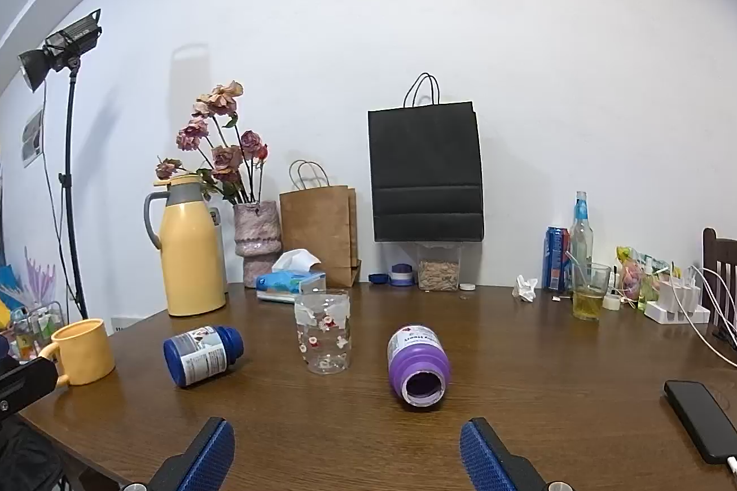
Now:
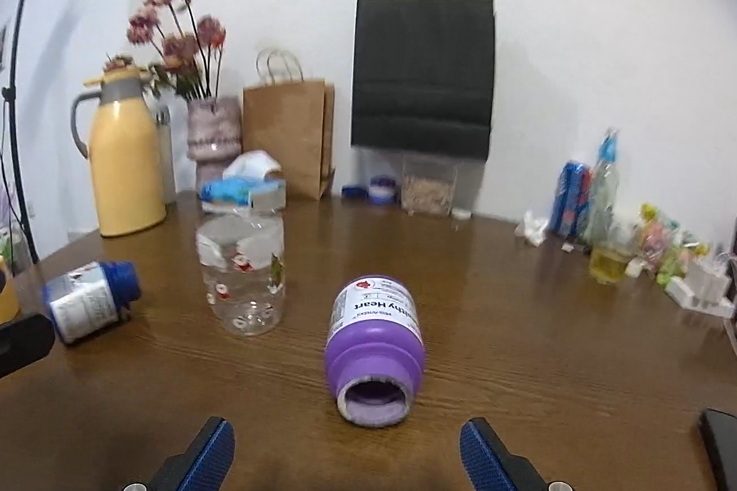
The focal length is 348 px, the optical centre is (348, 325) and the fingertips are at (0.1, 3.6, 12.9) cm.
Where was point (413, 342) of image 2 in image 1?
[444, 357]
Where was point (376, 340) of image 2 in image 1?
[421, 353]
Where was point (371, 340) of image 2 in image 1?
[418, 353]
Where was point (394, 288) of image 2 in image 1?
[426, 330]
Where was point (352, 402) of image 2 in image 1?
[410, 391]
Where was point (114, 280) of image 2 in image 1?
[227, 341]
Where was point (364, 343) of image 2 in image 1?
[414, 355]
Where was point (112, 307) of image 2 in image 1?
[225, 362]
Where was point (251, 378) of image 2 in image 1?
[338, 396]
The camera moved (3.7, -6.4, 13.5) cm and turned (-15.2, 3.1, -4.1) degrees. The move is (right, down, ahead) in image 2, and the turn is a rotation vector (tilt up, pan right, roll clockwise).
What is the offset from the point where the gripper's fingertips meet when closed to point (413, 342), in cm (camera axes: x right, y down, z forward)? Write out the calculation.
In image 1: (444, 357)
Lens distortion: small
Without the rotation = (444, 357) rotated by (15.2, -3.1, 4.1) degrees = (425, 270)
Parallax in y = 270 - 342 = -72 px
Pixels from centre = 270 - 325 = -55 px
Depth = (focal length · move down - pixels from centre · move ahead) / parallax = (348 · (-6.4) - (-55) · 13.5) / (-72) = (-2227.2 - (-742.5)) / (-72) = -1484.7 / (-72) = 20.6 cm
Right of the camera = (x - centre x) · depth / focal length = (413 - 348) · 20.6 / 348 = 3.8 cm
Down from the camera = (y - centre y) · depth / focal length = (342 - 325) · 20.6 / 348 = 1.0 cm
Offset = (right, down, depth) - fingertips = (3.8, 1.0, 20.6) - (0.1, 3.6, 12.9) = (3.7, -2.6, 7.7) cm
Is that point where the fingertips would close? no
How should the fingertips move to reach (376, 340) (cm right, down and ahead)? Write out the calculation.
In image 1: (421, 353)
Lens distortion: small
Without the rotation = (421, 353) rotated by (15.2, -3.1, 4.1) degrees = (403, 265)
Parallax in y = 265 - 340 = -75 px
Pixels from centre = 265 - 325 = -60 px
Depth = (focal length · move down - pixels from centre · move ahead) / parallax = (348 · (-6.4) - (-60) · 13.5) / (-75) = (-2227.2 - (-810)) / (-75) = -1417.2 / (-75) = 18.9 cm
Right of the camera = (x - centre x) · depth / focal length = (376 - 348) · 18.9 / 348 = 1.5 cm
Down from the camera = (y - centre y) · depth / focal length = (340 - 325) · 18.9 / 348 = 0.8 cm
Offset = (right, down, depth) - fingertips = (1.5, 0.8, 18.9) - (0.1, 3.6, 12.9) = (1.4, -2.8, 6.0) cm
Is that point where the fingertips would close? no
